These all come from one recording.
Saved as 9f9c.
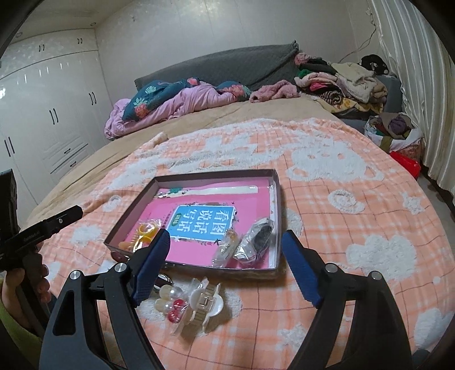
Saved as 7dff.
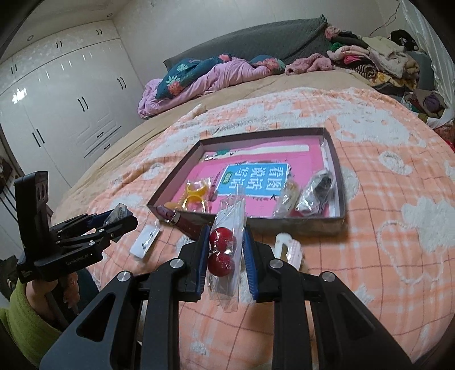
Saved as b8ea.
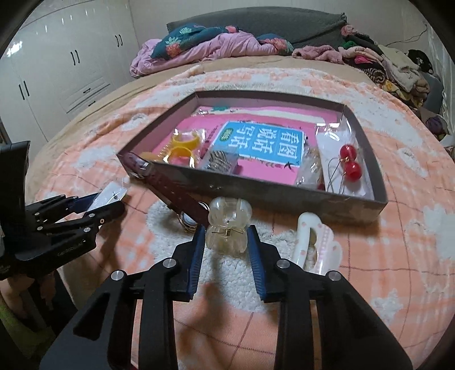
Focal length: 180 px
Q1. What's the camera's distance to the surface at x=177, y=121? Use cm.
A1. 29.7 centimeters

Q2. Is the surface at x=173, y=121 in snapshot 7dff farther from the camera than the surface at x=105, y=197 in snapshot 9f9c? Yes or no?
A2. yes

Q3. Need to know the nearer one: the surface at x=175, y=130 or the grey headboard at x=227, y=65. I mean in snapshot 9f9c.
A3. the surface at x=175, y=130

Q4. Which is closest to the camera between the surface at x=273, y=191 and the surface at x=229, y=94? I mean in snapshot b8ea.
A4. the surface at x=273, y=191

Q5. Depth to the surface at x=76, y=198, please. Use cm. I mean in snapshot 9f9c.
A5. 56.6 centimeters

